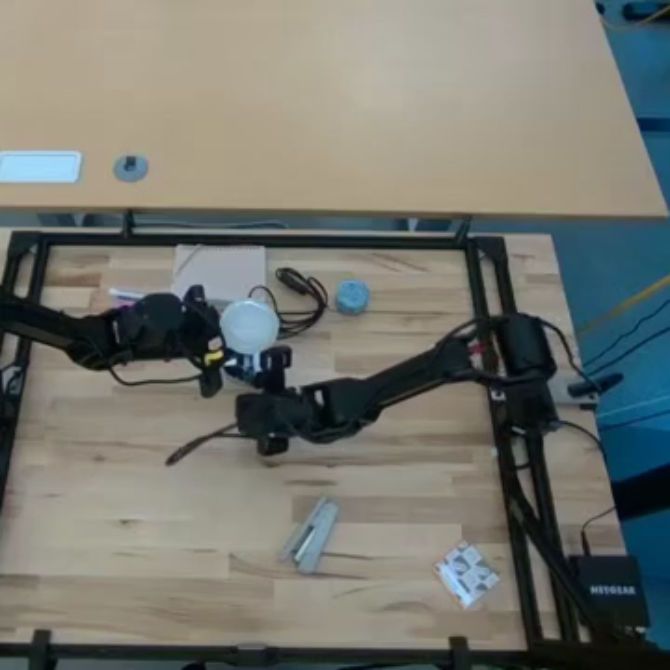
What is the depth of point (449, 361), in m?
0.71
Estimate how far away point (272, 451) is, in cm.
98.1
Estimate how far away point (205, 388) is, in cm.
91.7
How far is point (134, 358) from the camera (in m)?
0.90
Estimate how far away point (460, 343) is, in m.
0.72
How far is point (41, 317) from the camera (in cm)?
78.4
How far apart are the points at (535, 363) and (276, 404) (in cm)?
33.0
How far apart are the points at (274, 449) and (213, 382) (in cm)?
16.8
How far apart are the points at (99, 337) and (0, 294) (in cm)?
16.4
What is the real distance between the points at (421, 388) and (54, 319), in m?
0.49
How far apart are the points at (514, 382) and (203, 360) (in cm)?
46.0
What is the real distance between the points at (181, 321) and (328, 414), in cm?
27.1
